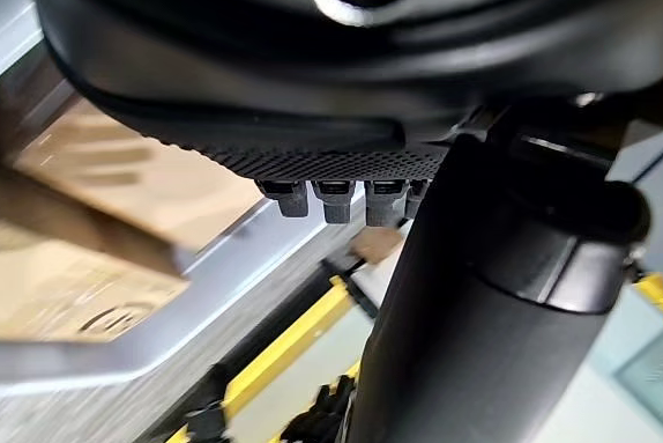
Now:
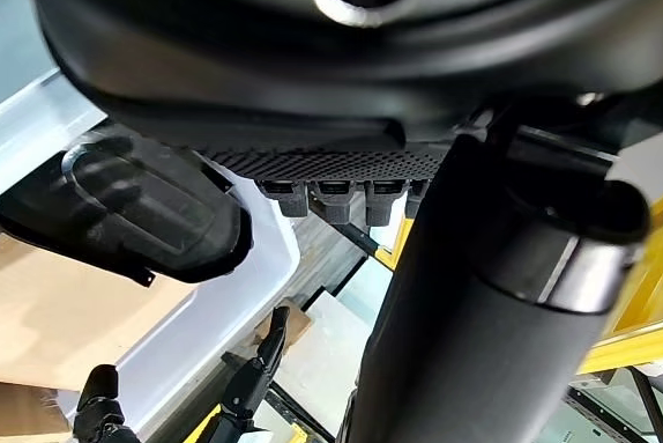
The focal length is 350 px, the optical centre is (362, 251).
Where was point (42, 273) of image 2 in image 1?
hidden
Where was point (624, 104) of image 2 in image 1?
on the gripper
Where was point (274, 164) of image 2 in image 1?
on the gripper
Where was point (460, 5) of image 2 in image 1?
on the gripper
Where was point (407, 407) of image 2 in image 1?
on the gripper
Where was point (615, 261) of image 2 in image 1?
on the gripper
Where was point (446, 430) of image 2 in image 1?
on the gripper
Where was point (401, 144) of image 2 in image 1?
on the gripper
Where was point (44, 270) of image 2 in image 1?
hidden
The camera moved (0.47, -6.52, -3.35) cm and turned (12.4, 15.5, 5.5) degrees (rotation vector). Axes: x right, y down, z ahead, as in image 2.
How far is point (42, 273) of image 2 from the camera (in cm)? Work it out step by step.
Match in image 1: hidden, so can't triangulate
Depth: about 30.8 cm
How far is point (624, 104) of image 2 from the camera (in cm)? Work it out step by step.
Match in image 1: it moves with the camera, so can't triangulate
Depth: about 5.0 cm
